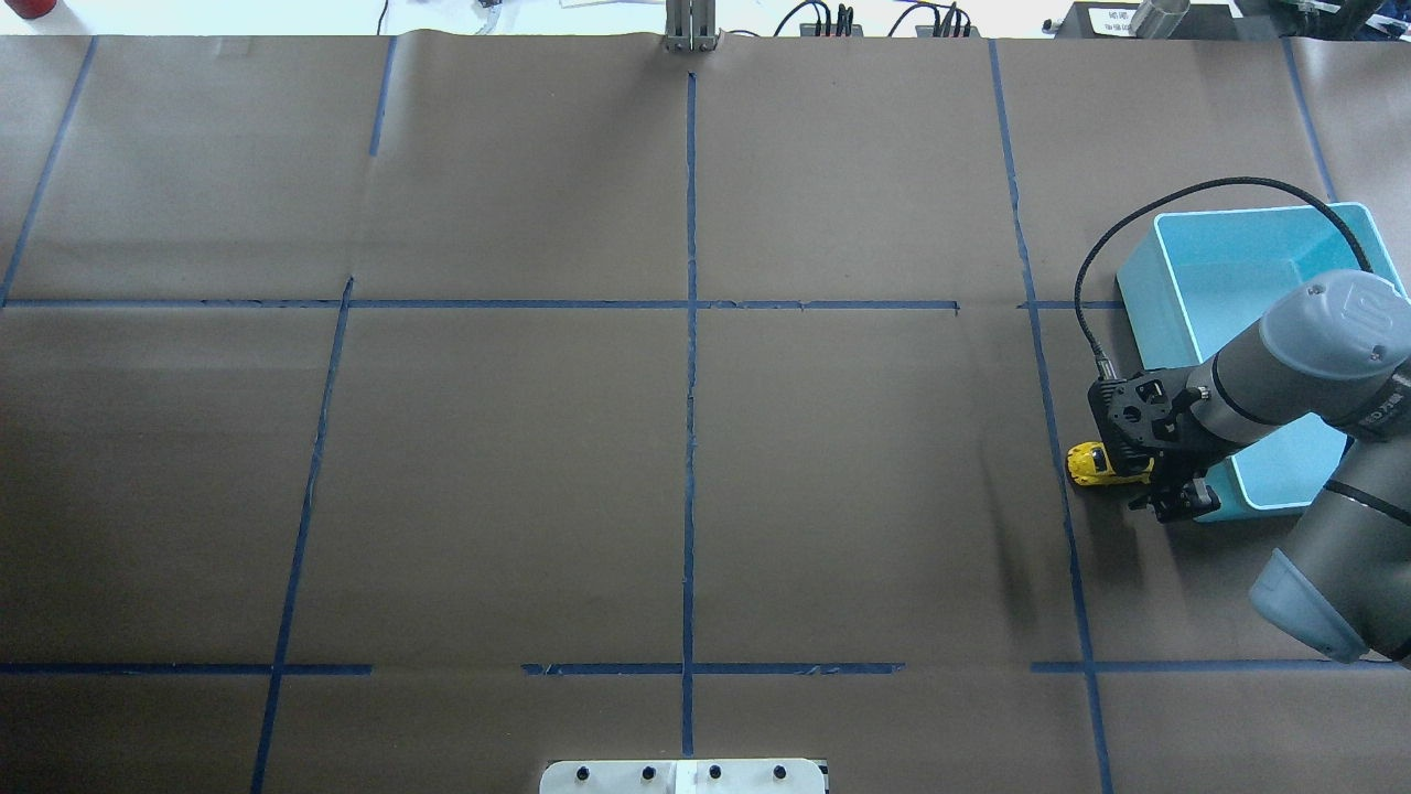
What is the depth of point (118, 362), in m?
0.86
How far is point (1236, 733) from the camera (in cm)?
73.8
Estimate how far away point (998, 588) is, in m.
0.79
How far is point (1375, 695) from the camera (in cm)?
75.9
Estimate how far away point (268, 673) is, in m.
0.75
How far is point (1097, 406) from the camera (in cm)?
67.3
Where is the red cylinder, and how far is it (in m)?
(31, 9), 1.160 m
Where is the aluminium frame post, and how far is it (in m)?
(690, 24), 0.993 m
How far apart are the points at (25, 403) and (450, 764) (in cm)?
62.1
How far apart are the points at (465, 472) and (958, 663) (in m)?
0.54
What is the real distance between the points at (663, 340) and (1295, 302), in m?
0.58
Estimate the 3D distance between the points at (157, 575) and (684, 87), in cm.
82.1
